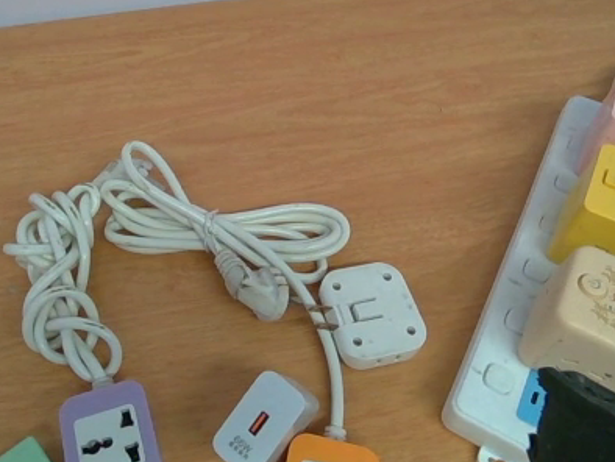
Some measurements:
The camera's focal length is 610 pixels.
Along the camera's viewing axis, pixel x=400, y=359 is 40 cm out.
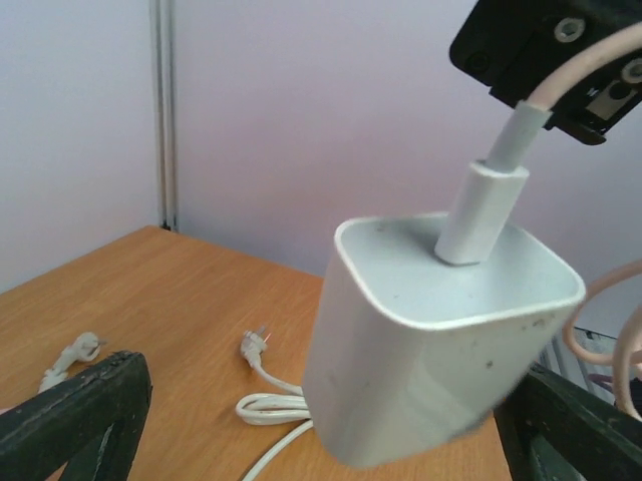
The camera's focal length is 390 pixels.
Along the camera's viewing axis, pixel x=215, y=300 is 58 cm out.
